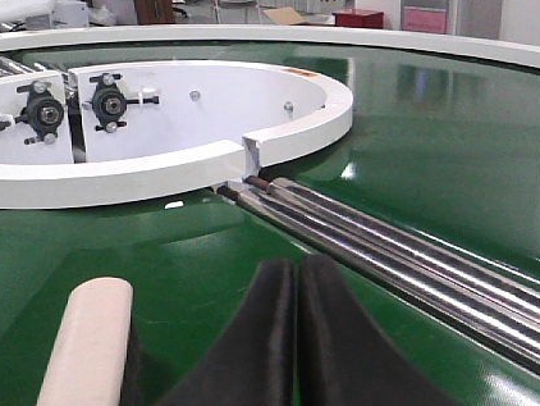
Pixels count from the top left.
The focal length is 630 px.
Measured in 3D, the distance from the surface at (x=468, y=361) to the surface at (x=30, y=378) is 27 centimeters.
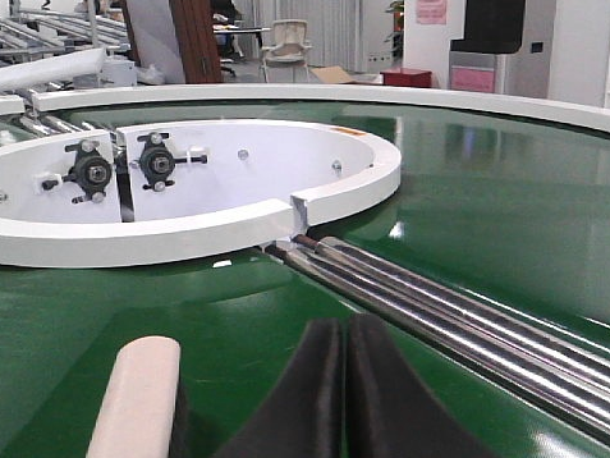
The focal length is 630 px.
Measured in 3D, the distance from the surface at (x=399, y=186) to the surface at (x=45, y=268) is 48 centimeters.
